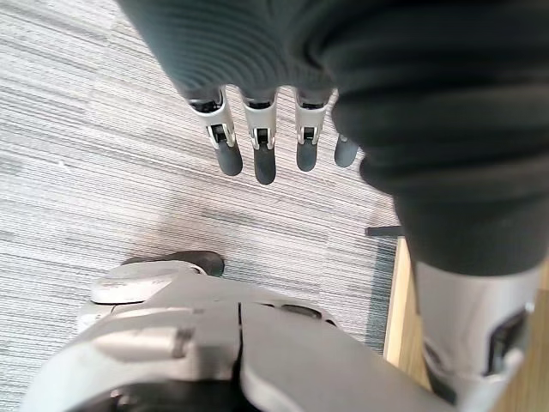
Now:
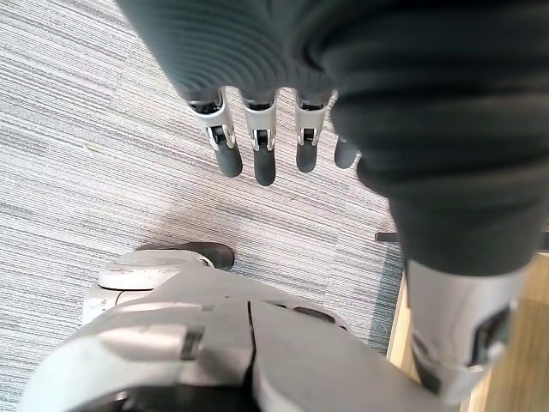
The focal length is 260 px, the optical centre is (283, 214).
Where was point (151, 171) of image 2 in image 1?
[131, 182]
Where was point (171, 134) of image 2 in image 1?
[149, 143]
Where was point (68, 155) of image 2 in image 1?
[44, 173]
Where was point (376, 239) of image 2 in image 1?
[366, 235]
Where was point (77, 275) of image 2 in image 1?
[64, 294]
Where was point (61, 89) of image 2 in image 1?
[32, 106]
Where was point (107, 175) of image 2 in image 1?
[86, 190]
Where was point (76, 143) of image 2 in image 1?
[52, 160]
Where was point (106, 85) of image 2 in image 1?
[78, 98]
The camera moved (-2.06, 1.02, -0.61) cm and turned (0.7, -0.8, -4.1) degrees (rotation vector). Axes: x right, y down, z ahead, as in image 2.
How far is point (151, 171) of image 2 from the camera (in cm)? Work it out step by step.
Match in image 1: (131, 182)
Lens distortion: small
Without the rotation = (131, 182) rotated by (-0.7, 0.8, 4.1) degrees = (139, 175)
Disparity in x = 139 − 151 = -12 px
Pixels from centre = 139 − 283 = -144 px
Depth = (focal length × move right − pixels from centre × move ahead) / disparity = (260 × (-2.06) − (-144) × (-0.61)) / (-12) = (-535.6 − 87.84) / (-12) = -623.44 / (-12) = 52.0 cm
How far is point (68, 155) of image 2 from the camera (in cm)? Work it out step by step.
Match in image 1: (44, 173)
Lens distortion: small
Without the rotation = (44, 173) rotated by (-0.7, 0.8, 4.1) degrees = (54, 160)
Disparity in x = 54 − 68 = -14 px
Pixels from centre = 54 − 283 = -229 px
Depth = (focal length × move right − pixels from centre × move ahead) / disparity = (260 × (-2.06) − (-229) × (-0.61)) / (-14) = (-535.6 − 139.69) / (-14) = -675.29 / (-14) = 48.2 cm
